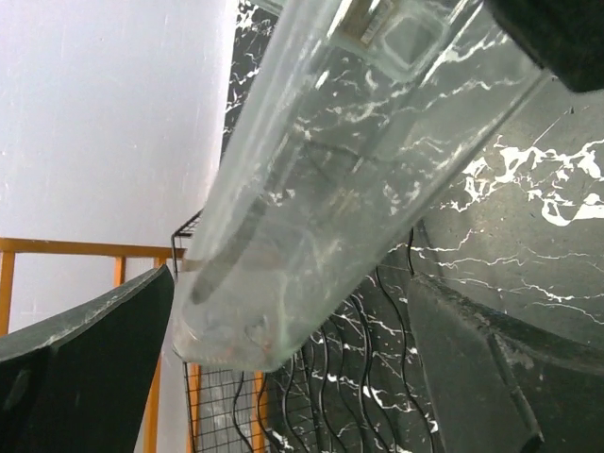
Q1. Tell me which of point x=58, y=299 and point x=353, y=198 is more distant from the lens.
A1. point x=58, y=299

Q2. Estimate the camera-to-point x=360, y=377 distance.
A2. approx. 40.7 cm

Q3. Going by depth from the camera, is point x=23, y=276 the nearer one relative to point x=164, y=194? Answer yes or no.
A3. yes

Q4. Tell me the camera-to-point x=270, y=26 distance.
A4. approx. 58.5 cm

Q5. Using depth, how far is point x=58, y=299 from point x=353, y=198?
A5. approx. 58.5 cm

